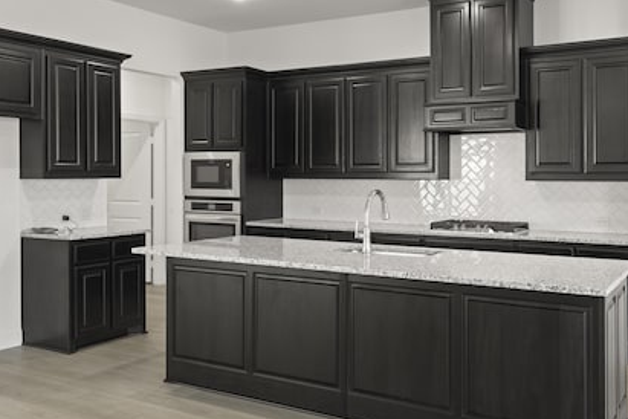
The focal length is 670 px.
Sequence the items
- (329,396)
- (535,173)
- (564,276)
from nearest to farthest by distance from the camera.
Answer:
(564,276) → (329,396) → (535,173)

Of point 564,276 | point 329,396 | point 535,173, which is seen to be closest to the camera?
point 564,276

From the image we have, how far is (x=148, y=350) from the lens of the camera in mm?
5448

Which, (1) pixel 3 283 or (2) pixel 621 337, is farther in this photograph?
(1) pixel 3 283

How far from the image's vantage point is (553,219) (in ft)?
18.7

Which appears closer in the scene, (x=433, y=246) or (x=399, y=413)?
(x=399, y=413)

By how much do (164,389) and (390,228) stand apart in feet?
8.34

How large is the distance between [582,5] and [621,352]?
11.0 ft

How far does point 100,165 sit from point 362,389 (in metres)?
3.35

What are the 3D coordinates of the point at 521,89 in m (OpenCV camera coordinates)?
(1.71, -0.98, 5.35)

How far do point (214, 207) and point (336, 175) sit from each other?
1309mm

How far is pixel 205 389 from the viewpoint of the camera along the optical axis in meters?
4.38

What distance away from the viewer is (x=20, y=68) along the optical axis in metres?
5.21

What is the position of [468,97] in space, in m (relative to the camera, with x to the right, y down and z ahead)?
(1.29, -0.94, 5.47)

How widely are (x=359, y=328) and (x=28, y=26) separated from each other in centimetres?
395

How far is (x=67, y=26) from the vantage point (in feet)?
19.7

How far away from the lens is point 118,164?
6086 mm

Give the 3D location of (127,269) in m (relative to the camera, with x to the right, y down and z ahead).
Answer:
(-1.57, 0.50, 5.87)

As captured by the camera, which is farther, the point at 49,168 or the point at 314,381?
the point at 49,168

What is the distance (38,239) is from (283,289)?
2.60 m

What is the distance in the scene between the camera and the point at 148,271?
850 centimetres

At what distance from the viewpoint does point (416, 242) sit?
5713mm

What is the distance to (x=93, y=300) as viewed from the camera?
18.3 ft
